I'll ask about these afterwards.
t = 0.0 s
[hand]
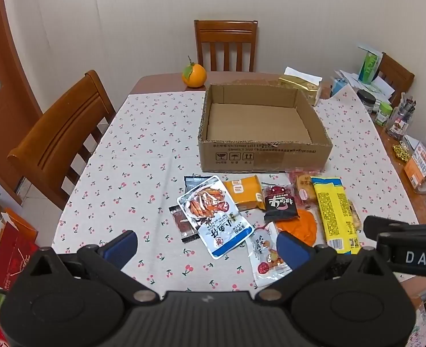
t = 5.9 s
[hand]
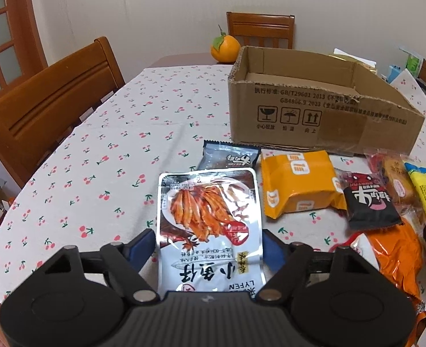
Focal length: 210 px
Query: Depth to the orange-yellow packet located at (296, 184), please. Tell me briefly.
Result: Roughly 163 mm from the viewpoint.
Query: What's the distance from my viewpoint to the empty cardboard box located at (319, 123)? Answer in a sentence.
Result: Its depth is about 202 mm.
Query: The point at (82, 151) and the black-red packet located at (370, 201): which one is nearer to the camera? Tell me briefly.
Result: Should be the black-red packet located at (370, 201).
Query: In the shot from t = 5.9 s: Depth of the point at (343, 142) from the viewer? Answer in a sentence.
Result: It's about 210 mm away.
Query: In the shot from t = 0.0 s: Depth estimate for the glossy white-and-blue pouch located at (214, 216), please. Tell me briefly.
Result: 324 mm from the camera.
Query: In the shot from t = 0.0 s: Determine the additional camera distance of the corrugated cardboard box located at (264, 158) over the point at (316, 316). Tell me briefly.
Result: By about 337 mm.
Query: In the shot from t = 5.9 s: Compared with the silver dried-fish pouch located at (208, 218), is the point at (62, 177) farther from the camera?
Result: yes
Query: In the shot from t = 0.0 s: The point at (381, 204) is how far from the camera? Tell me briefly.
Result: Approximately 351 mm.
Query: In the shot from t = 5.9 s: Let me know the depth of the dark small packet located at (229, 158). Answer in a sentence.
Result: It's 197 mm away.
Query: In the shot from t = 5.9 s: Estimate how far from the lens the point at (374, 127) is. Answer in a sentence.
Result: Its depth is about 185 mm.
